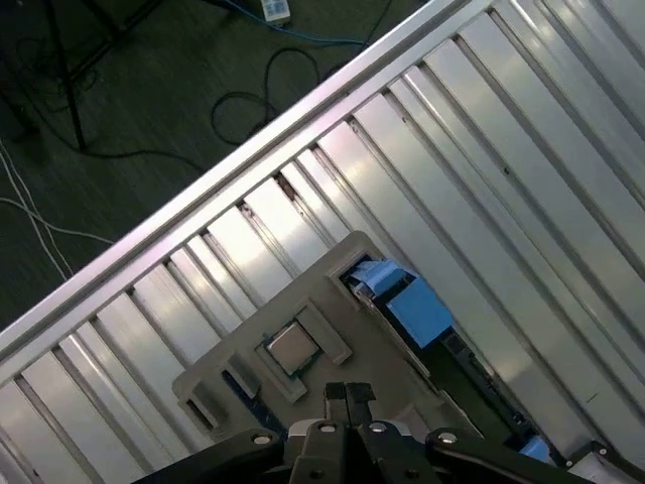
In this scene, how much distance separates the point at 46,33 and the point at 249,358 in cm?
136.9

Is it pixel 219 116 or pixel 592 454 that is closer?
pixel 592 454

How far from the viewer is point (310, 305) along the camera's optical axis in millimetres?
324

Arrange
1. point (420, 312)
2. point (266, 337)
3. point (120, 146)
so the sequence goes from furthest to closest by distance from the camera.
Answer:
point (120, 146)
point (266, 337)
point (420, 312)

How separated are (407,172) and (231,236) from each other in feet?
0.531

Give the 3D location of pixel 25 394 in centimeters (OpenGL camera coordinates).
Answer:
(-25.2, -12.7, -33.8)

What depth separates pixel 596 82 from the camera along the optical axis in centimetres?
35.1

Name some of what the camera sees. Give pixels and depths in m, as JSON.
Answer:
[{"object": "disk", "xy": [424, 313], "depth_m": 0.182}]

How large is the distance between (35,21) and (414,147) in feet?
4.579

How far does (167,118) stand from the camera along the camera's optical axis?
3.909 ft

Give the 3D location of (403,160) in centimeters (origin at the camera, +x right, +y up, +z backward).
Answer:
(7.3, 7.5, -34.8)

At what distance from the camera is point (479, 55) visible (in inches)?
13.79

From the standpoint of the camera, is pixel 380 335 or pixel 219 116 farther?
pixel 219 116

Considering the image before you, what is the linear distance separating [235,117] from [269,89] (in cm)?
13.4

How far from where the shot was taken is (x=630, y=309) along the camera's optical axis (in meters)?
0.345

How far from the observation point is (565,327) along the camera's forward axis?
0.344m

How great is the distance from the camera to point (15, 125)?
1151 mm

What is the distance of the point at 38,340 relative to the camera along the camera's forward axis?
33.8 cm
